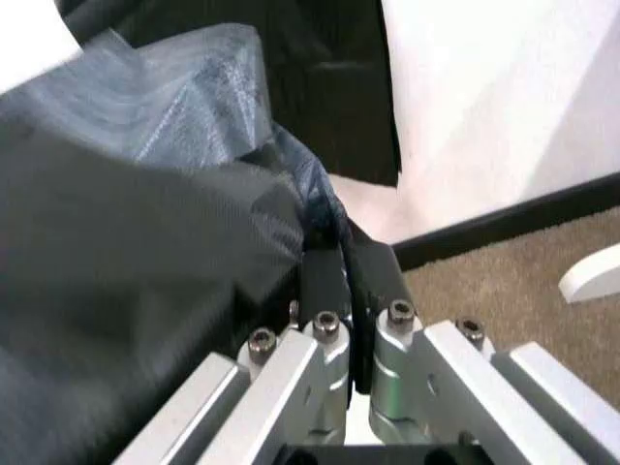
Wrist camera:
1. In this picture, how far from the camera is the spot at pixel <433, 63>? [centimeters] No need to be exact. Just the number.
38
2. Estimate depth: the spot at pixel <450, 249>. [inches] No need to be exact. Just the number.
21
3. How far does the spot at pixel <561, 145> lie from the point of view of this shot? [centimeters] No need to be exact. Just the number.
44
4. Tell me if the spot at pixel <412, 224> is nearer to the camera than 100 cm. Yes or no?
yes
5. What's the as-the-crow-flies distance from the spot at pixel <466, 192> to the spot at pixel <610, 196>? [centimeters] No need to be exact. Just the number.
23
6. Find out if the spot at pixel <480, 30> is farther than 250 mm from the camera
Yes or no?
yes
